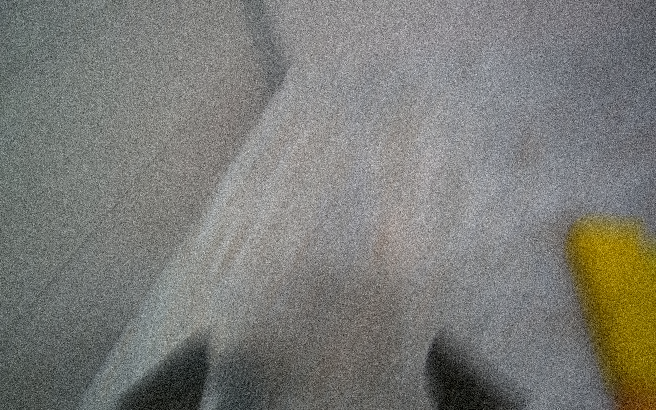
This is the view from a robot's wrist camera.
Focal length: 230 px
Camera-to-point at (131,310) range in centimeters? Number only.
25.6
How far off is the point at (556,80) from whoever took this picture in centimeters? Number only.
25.2
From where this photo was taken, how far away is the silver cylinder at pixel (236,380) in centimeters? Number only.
13.8
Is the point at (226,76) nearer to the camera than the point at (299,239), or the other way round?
point at (299,239)
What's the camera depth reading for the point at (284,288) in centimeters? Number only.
20.5
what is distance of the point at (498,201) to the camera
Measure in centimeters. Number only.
19.7
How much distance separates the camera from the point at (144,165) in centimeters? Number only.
26.1
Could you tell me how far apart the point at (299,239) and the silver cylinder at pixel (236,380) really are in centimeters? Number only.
11.9
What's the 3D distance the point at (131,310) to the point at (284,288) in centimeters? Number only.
18.9
